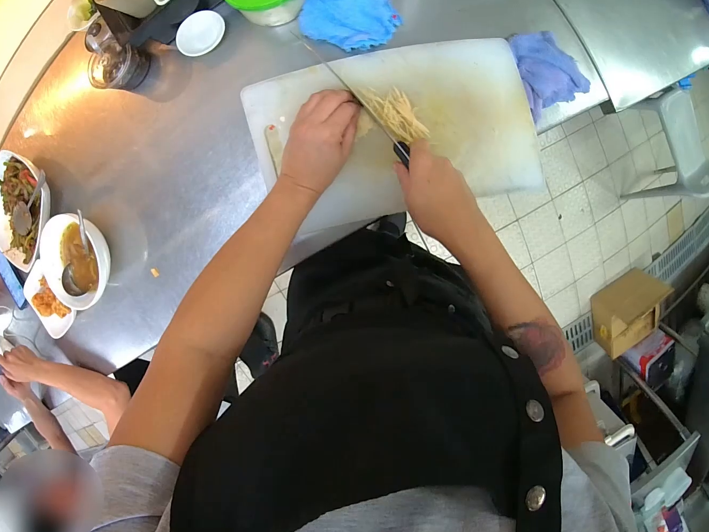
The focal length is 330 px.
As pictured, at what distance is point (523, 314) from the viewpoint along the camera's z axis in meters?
0.283

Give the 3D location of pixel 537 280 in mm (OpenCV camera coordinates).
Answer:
(805, 49, 1282)

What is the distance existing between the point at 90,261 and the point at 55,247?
0.312 feet

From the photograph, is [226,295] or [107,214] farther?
[107,214]

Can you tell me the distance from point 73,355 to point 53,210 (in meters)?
0.332

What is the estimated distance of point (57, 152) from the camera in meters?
0.391

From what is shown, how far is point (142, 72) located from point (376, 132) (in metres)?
0.354

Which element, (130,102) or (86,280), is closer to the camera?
(130,102)

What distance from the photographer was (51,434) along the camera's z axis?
1.848 feet

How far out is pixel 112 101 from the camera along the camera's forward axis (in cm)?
37.4

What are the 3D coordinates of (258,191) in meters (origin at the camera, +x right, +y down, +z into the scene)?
(-0.125, -0.101, 0.419)

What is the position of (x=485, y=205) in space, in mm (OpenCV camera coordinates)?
(525, -242, 1223)

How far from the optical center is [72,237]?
416 mm

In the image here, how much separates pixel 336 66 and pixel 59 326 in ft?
2.253

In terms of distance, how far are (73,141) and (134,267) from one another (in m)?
0.264

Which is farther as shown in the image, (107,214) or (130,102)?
(107,214)

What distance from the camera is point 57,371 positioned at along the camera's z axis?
19.02 inches

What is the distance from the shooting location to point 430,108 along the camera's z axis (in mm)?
369

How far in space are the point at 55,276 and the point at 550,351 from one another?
736mm

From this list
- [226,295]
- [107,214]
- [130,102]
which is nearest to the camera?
[226,295]

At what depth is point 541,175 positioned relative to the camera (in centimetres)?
38.2

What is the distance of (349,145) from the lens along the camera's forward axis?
0.368m

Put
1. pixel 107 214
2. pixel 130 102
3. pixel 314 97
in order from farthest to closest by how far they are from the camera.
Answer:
1. pixel 107 214
2. pixel 130 102
3. pixel 314 97
